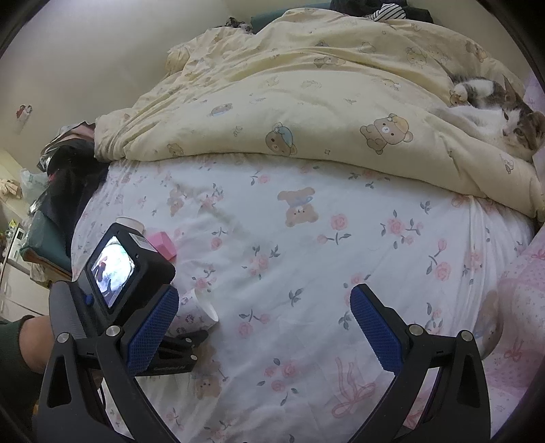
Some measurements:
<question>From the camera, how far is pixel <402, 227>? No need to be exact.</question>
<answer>Pixel <402, 227> is at a depth of 0.21 meters.</answer>
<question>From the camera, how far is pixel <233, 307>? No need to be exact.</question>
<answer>Pixel <233, 307> is at a depth of 0.26 meters.</answer>
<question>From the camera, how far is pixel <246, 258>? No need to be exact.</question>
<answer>Pixel <246, 258> is at a depth of 0.28 meters.</answer>
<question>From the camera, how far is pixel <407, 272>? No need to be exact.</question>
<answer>Pixel <407, 272> is at a depth of 0.18 meters.</answer>
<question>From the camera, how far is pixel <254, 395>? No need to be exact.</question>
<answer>Pixel <254, 395> is at a depth of 0.18 meters.</answer>
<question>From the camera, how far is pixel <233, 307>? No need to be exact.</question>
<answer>Pixel <233, 307> is at a depth of 0.26 meters.</answer>
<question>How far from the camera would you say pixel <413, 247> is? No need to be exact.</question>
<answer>Relative to the camera, pixel <413, 247> sits at a depth of 0.19 meters.</answer>
